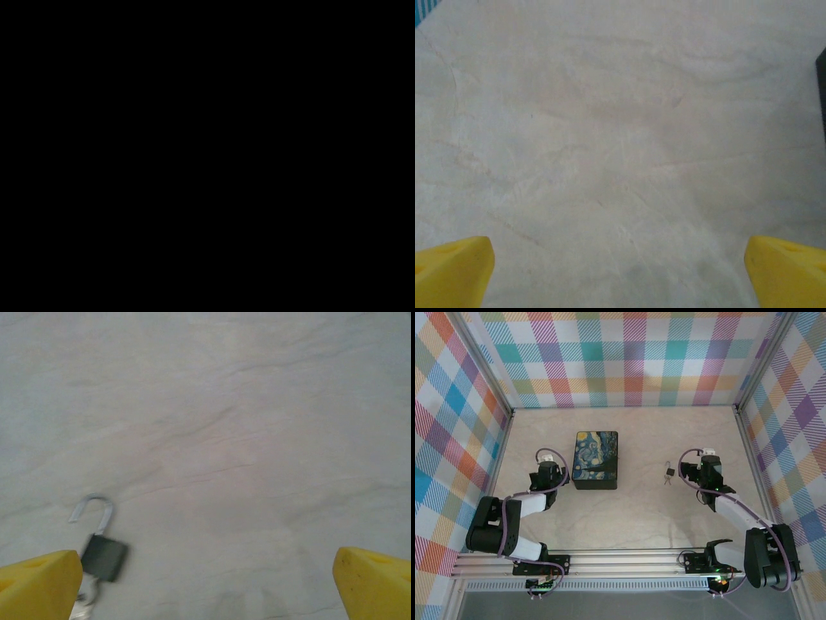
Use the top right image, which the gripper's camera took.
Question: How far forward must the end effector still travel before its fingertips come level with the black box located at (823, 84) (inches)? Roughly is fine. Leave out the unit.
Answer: 4

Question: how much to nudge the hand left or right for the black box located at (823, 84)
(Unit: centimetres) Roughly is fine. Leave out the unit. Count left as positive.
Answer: -14

